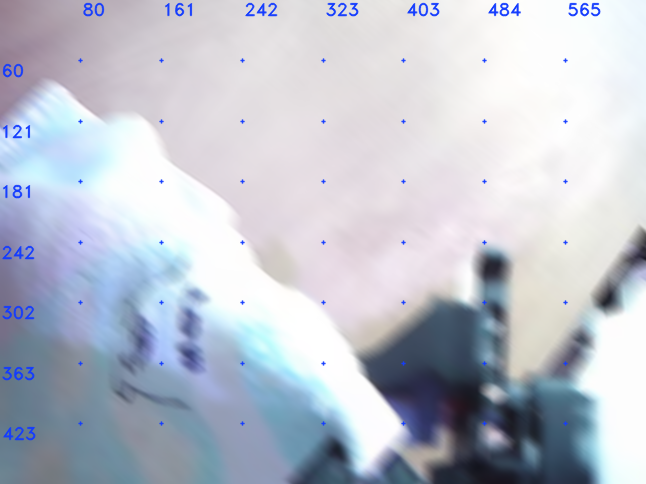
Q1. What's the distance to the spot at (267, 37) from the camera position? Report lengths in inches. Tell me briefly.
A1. The depth of the spot at (267, 37) is 19.1in.

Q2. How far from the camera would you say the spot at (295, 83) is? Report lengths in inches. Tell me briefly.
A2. The spot at (295, 83) appears at a camera distance of 19.0in.

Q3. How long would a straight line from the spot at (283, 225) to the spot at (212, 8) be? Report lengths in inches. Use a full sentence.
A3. The 3D distance between the spot at (283, 225) and the spot at (212, 8) comes to 5.5in.

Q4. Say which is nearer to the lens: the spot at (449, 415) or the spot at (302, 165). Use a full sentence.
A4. Of the spot at (449, 415) and the spot at (302, 165), nearest the camera position is the spot at (449, 415).

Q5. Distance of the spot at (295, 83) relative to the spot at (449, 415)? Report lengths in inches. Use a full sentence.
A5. From the spot at (449, 415) to the spot at (295, 83) it is 11.4in.

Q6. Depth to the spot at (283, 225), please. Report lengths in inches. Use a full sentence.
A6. The spot at (283, 225) has a depth from the camera of 17.6in.

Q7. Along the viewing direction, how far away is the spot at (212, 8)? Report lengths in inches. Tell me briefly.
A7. The spot at (212, 8) is at a depth of 18.7in.

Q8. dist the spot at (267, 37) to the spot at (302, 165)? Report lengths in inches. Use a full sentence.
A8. The spot at (302, 165) lies at a distance from the spot at (267, 37) of about 3.3in.

